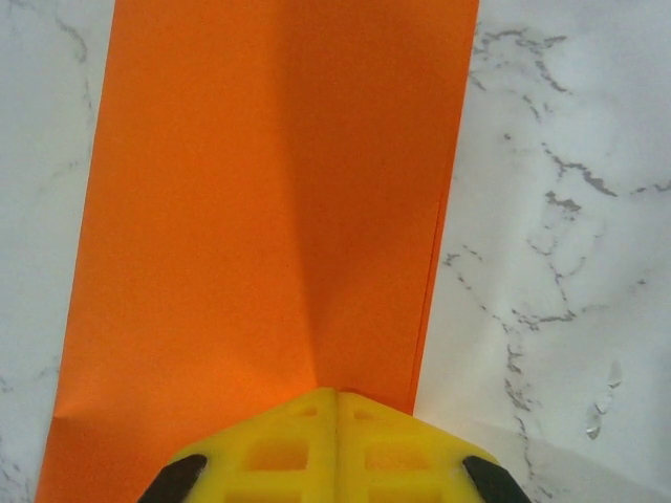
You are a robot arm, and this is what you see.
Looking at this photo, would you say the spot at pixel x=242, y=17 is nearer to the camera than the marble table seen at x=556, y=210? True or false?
false
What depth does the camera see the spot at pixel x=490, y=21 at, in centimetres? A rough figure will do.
9 centimetres
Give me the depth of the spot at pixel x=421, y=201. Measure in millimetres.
90 millimetres
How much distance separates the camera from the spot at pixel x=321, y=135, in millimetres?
97 millimetres
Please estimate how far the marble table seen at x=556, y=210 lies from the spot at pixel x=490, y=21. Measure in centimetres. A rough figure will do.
4 centimetres
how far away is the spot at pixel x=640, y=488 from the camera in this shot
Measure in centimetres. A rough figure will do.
8 centimetres
